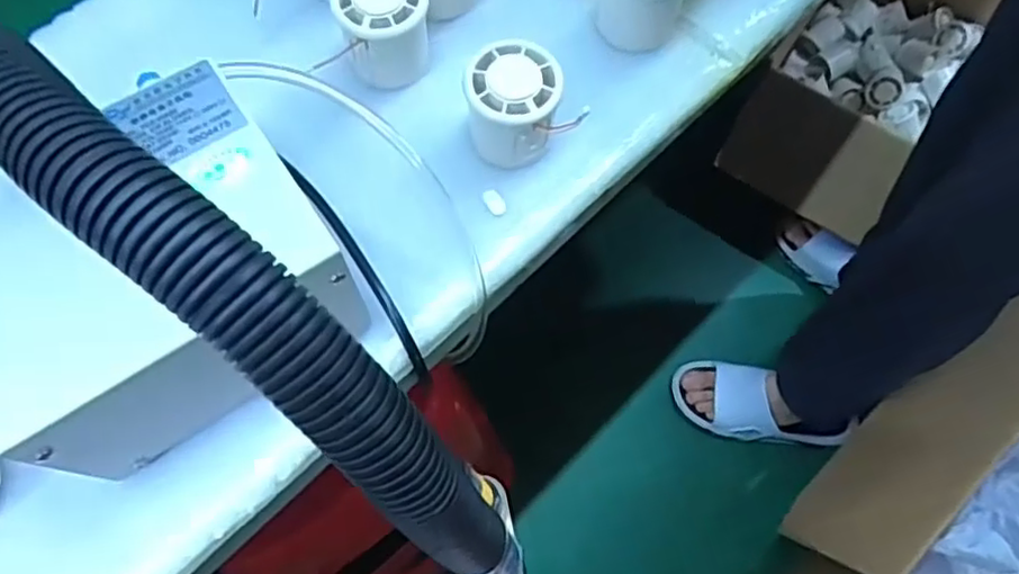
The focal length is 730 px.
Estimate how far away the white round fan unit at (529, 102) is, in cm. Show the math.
Edge pixels: (481, 51), (545, 150)
True size ≈ 7.0 cm
Size in pixels = √((545 − 481)² + (150 − 51)²) = 118 px
Distance from the camera = focal length × true size / size in pixels = 730 × 7.0 / 118 = 43.3 cm
